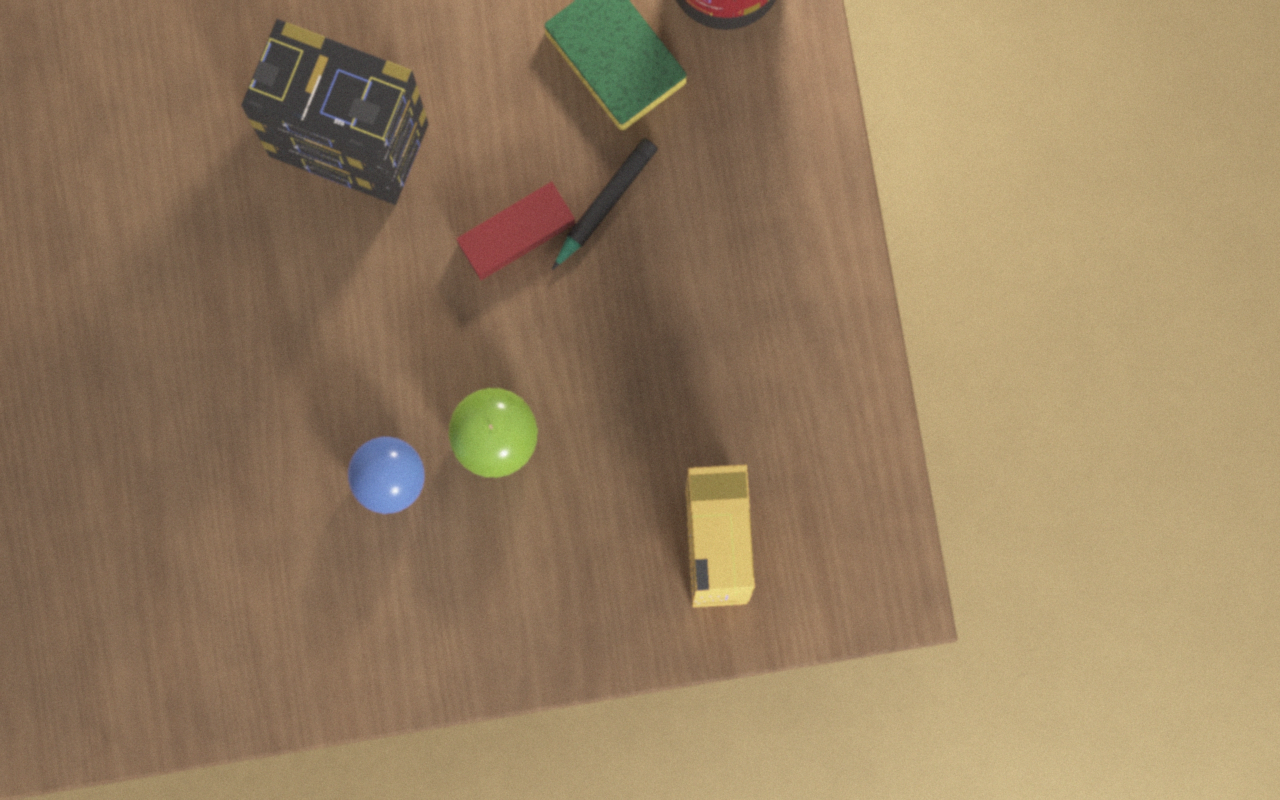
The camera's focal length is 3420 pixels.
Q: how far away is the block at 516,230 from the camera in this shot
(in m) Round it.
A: 2.6m.
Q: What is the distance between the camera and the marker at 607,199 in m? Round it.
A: 2.6m.
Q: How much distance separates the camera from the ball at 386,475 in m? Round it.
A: 2.5m.
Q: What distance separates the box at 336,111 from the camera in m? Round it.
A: 2.4m.
